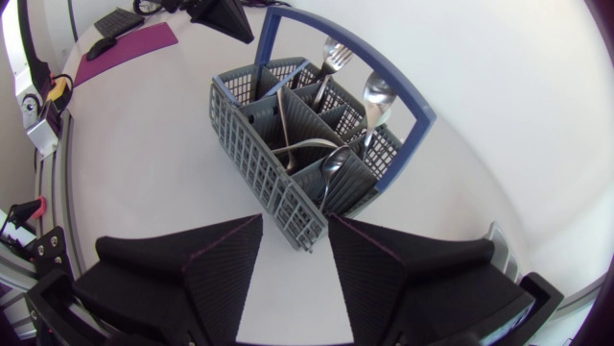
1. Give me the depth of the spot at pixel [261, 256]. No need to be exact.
approx. 25 centimeters
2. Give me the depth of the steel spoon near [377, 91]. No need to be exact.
approx. 22 centimeters
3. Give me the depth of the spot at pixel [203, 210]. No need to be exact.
approx. 26 centimeters
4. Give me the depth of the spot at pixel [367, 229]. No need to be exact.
approx. 8 centimeters
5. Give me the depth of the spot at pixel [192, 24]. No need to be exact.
approx. 58 centimeters
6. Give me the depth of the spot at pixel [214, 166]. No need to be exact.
approx. 30 centimeters
